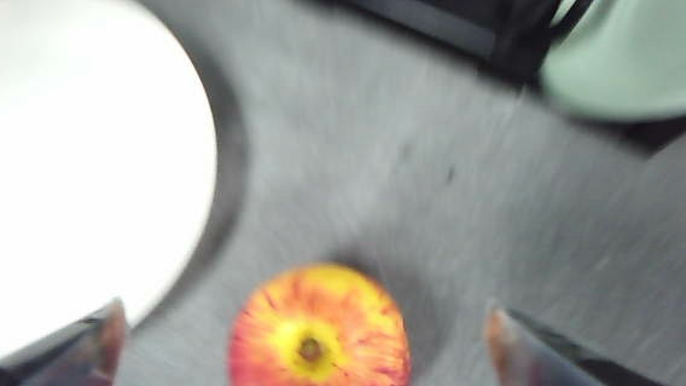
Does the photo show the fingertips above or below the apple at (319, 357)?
Above
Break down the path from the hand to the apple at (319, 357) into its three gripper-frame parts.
0.4 cm to the right / 4.5 cm down / 4.4 cm forward
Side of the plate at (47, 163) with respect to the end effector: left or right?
Left
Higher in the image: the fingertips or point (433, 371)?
The fingertips
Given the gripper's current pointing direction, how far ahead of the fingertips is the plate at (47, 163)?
Approx. 15.4 cm
